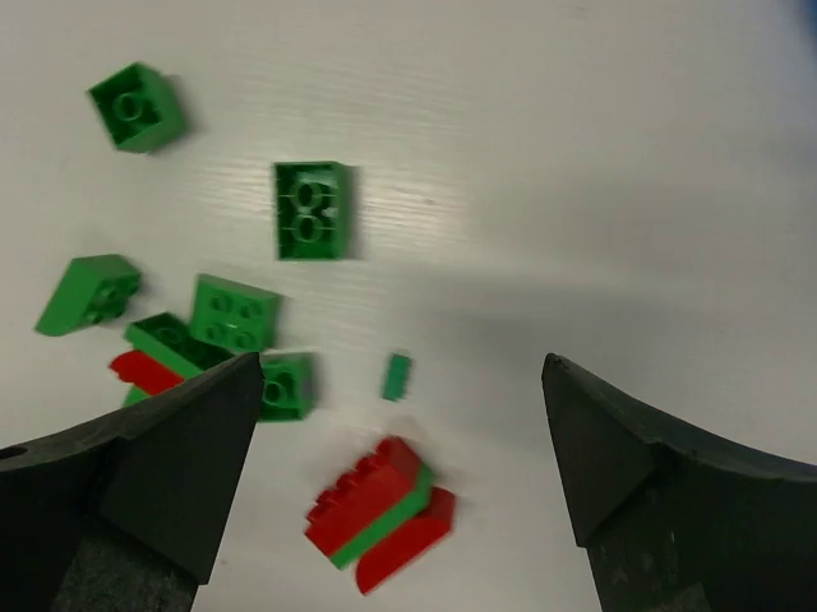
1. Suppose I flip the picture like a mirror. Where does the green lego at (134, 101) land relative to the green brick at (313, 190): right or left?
right
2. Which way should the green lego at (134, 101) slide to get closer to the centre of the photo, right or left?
right
